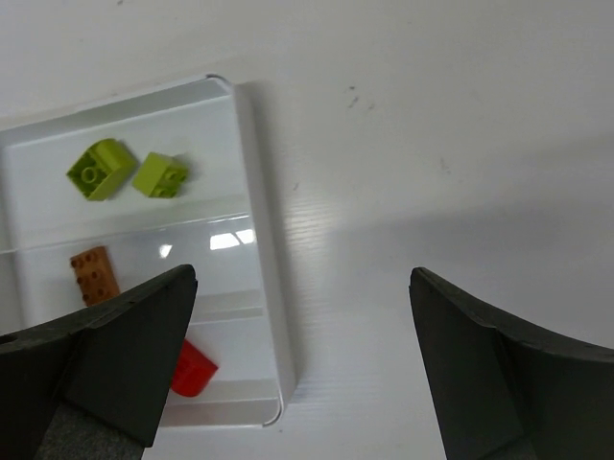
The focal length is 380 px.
### What's the forward offset of the small red plastic brick at (195, 369) from the fingertips along the tool axis in inches? Reply in plain English.
The forward offset of the small red plastic brick at (195, 369) from the gripper's fingertips along the gripper's axis is 1.1 in.

### What lateral offset separates the small red plastic brick at (195, 369) from the gripper's fingertips in inches? Reply in plain English.
In the left-right direction, the small red plastic brick at (195, 369) is displaced from the claw by 3.7 in left.

